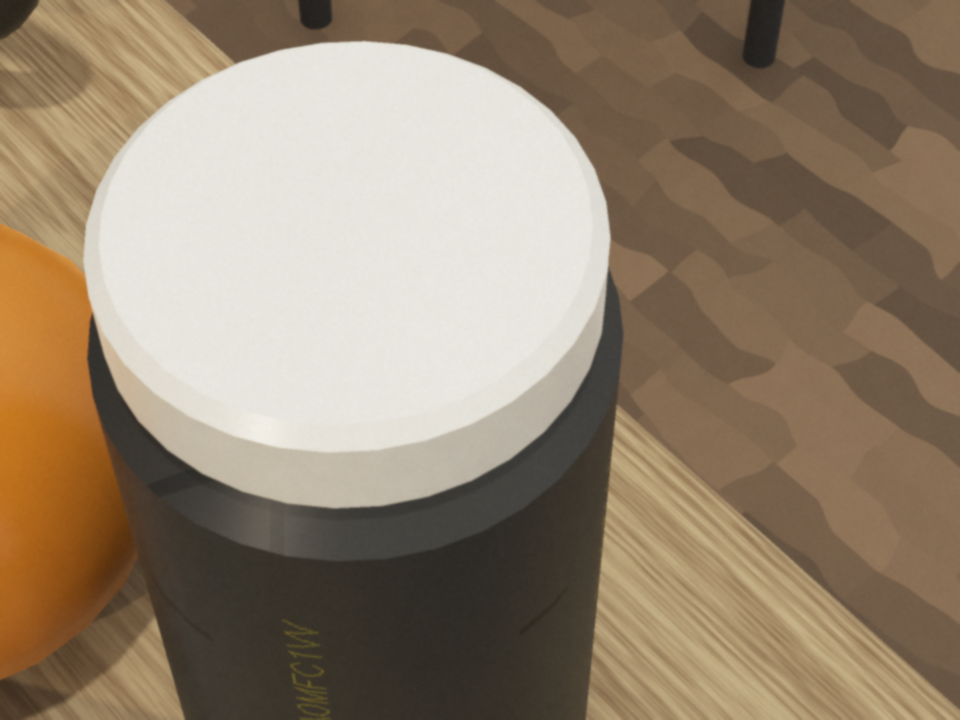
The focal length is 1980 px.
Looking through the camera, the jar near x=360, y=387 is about 20.5cm away.
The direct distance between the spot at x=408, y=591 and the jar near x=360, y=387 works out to 3.0cm.
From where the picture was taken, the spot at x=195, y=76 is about 40.6cm away.
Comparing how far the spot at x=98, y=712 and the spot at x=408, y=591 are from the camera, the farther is the spot at x=98, y=712.
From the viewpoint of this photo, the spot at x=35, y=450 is 28.3cm away.
